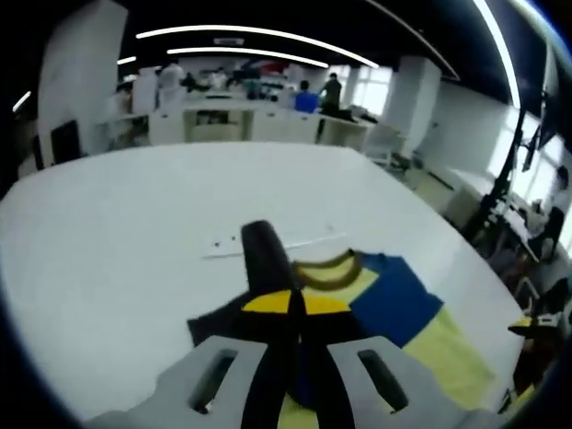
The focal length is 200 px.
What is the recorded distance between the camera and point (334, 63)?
473.8 cm

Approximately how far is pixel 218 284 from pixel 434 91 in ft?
15.99

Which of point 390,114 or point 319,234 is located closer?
point 319,234

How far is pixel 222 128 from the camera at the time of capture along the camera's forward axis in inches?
146.59

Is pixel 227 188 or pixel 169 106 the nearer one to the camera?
pixel 227 188

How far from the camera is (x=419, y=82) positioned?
2.62 m

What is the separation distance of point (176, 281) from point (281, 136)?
2.14m

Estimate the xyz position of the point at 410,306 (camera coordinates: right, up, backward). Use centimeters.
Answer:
(20.7, -15.7, -25.4)

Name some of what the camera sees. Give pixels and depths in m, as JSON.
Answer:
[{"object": "garment", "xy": [397, 306], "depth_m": 0.256}, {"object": "dark sleeve", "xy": [261, 250], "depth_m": 0.143}, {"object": "white counter", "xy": [131, 241], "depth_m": 0.281}, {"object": "ribbed collar", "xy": [328, 272], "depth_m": 0.309}]

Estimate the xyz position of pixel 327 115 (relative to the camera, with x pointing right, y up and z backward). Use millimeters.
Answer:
(542, 1298, -2301)

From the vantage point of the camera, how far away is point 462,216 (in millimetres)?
1352

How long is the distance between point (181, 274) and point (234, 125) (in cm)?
434.8

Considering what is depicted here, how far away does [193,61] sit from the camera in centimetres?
392.3

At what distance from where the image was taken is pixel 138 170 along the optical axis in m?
0.49

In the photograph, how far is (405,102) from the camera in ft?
10.33

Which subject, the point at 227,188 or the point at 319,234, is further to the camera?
the point at 227,188

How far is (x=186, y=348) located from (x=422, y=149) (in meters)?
4.59

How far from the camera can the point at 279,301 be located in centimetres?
9.7
